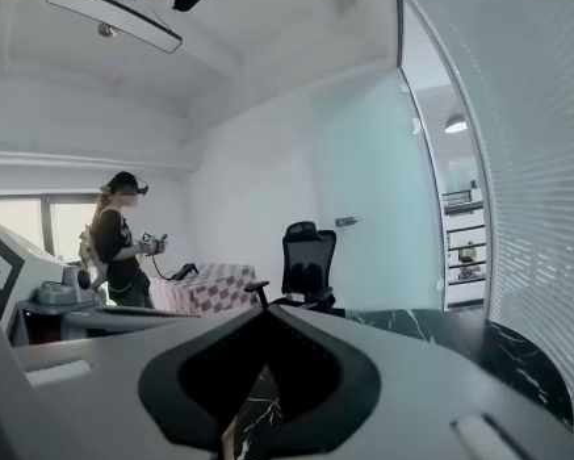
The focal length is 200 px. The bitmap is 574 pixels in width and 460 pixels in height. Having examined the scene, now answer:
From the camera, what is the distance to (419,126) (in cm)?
144.8

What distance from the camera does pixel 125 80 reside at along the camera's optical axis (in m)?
1.78

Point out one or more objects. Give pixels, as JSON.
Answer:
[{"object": "table", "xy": [482, 348]}]

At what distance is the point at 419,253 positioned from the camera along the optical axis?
5.279 feet

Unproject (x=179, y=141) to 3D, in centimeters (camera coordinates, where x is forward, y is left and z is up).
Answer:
(272.4, 173.5, 141.5)

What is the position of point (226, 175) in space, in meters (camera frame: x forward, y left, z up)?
(2.447, 0.791, 0.711)

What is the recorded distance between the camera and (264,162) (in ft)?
7.10

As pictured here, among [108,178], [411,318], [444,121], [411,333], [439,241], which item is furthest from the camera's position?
[108,178]

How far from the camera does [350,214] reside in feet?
5.97

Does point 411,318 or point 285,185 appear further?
point 285,185

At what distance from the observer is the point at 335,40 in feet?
5.30

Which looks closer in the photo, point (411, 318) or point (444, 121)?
point (411, 318)

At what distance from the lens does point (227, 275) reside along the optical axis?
1531 millimetres

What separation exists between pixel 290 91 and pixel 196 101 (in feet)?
5.84

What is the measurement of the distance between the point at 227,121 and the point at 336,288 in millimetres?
2469

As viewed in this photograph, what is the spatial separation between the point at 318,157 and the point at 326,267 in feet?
3.49

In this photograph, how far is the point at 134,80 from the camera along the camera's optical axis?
6.071 ft

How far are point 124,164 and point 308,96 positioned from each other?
7.763ft
